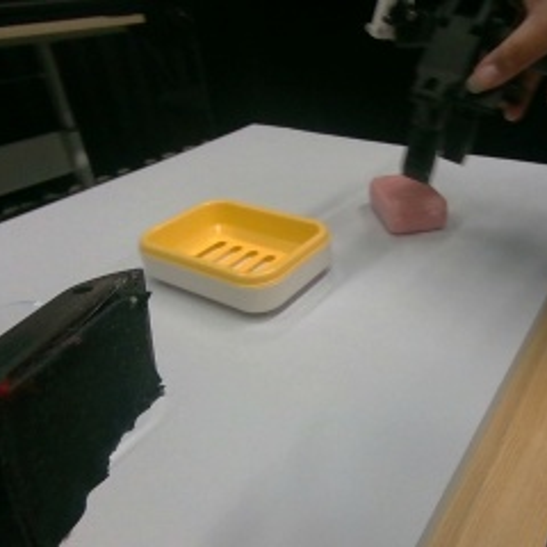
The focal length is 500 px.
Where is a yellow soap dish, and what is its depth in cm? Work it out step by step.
Position in the image: (235, 251)
Opposite edges: (144, 233), (316, 275)
Span in the image = √((316 − 144)² + (275 − 233)²) = 177 px
Physical span ≈ 13.8 cm
Distance = focal length × physical span / span in the image = 500 × 13.8 / 177 = 39.0 cm
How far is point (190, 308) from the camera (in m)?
0.35
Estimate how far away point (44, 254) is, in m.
0.43
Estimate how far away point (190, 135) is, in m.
2.12
